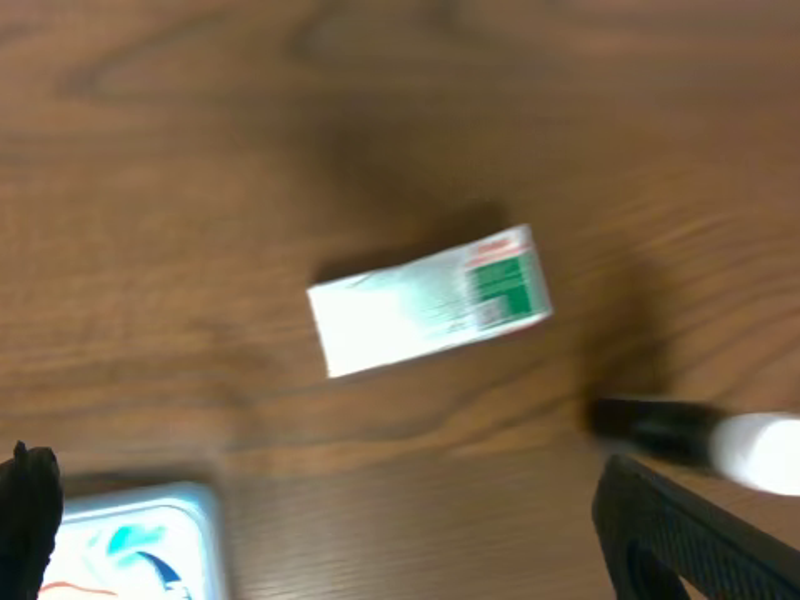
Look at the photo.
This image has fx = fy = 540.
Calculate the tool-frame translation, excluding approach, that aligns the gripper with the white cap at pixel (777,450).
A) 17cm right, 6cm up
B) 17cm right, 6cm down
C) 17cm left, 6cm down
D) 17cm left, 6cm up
B)
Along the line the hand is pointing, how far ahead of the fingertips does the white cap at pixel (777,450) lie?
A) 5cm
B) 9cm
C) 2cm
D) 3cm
B)
